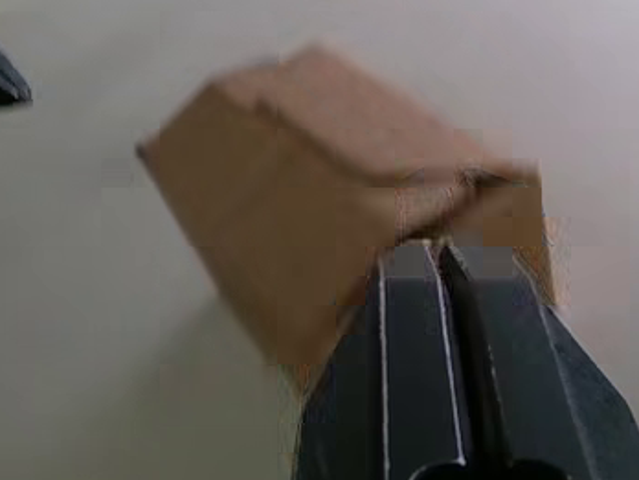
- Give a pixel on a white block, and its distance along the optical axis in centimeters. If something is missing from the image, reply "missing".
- missing
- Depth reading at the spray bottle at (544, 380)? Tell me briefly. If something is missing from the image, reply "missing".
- missing
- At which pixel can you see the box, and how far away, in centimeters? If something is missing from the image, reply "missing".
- (303, 190), 17.5 centimetres
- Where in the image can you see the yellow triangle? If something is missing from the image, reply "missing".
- missing
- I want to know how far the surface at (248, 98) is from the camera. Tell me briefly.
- Estimated at 20.6 centimetres.
